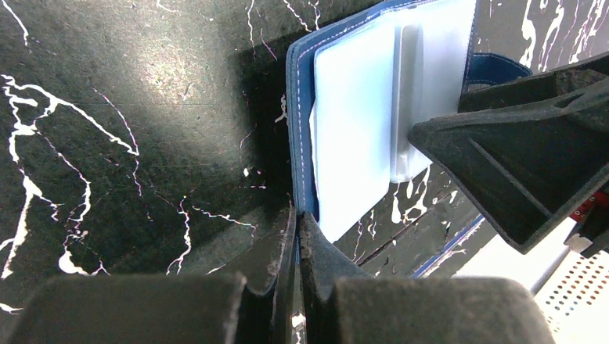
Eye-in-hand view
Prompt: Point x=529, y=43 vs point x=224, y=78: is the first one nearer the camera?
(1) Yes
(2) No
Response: 2

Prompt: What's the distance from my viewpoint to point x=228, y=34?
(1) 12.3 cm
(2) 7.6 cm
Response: 1

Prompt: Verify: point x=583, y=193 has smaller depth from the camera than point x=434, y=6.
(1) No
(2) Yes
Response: 2

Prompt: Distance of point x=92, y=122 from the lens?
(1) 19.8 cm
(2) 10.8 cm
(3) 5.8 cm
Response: 2

